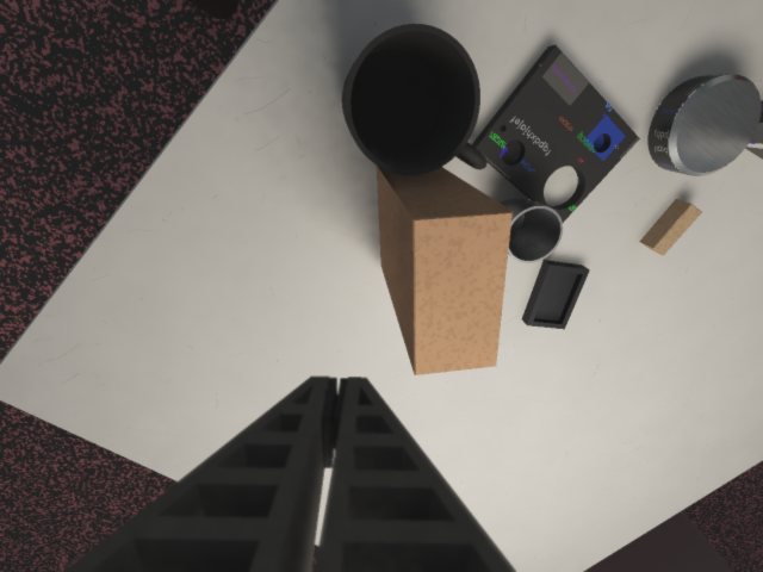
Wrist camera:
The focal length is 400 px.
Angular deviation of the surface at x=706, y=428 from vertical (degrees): 90
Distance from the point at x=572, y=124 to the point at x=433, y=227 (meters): 0.237
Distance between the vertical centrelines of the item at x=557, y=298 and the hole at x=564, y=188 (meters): 0.122
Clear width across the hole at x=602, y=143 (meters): 0.017
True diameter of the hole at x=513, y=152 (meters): 0.023
